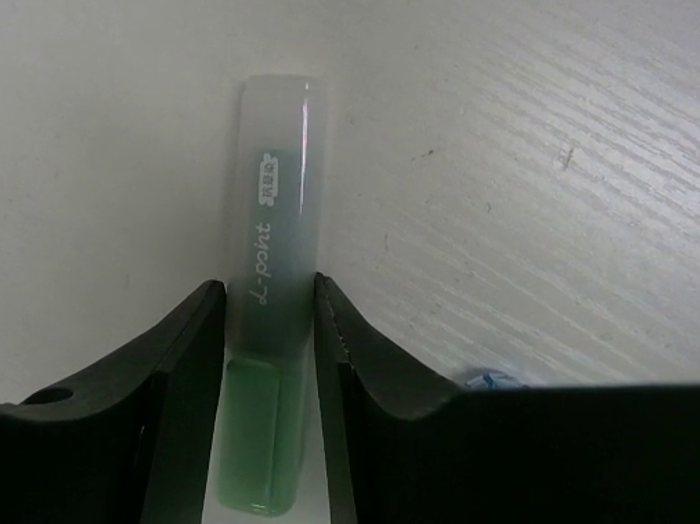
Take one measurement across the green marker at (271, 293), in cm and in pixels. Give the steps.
Actual size ~ 11.5 cm
Opposite edges: (257, 511), (285, 77)
Size in pixels = sqrt((285 - 257)**2 + (511 - 77)**2) = 435 px
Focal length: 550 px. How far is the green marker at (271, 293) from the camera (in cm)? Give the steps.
Distance = focal length * actual size / size in pixels = 550 * 11.5 / 435 = 14.5 cm
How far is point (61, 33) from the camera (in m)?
0.158
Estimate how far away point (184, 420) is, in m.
0.091
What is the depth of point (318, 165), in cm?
14.4
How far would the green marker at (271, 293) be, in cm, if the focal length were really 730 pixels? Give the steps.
Distance = focal length * actual size / size in pixels = 730 * 11.5 / 435 = 19.3 cm
